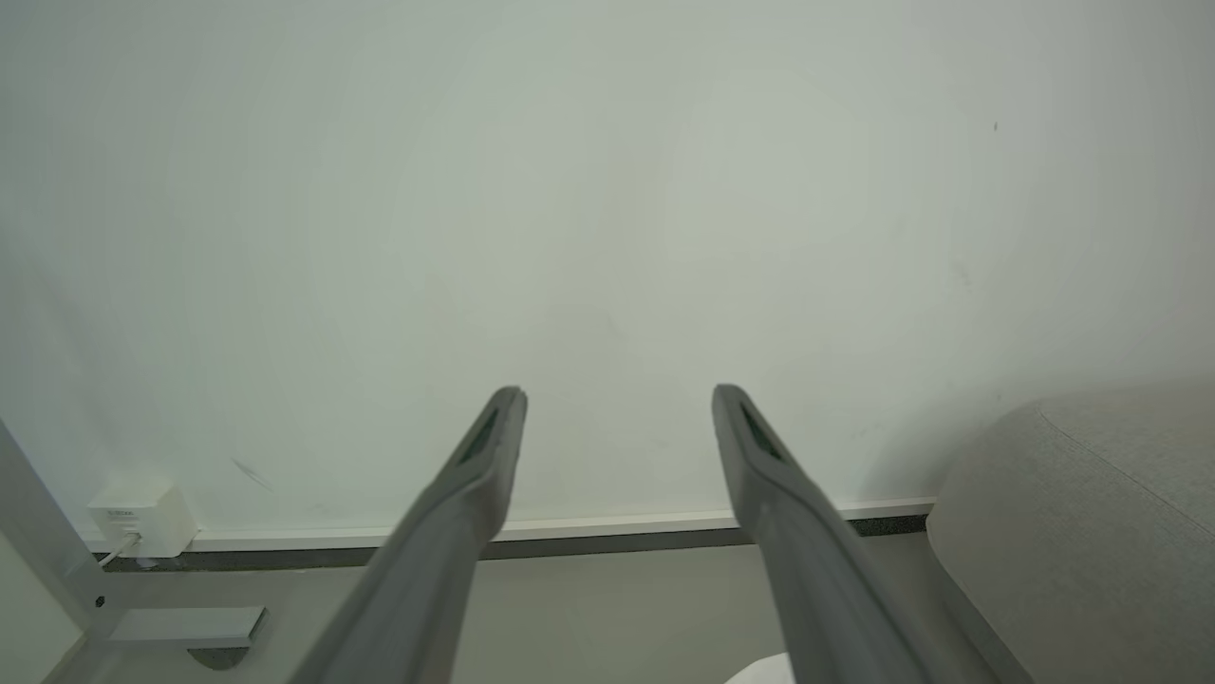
Q: Teleop here, how wide is the small white wall box so I can set the jaws? No need to be exact.
A: I'd put it at 4 inches.
Q: What's the camera depth reading for the small white wall box? No need to be exact.
A: 22 inches from the camera.
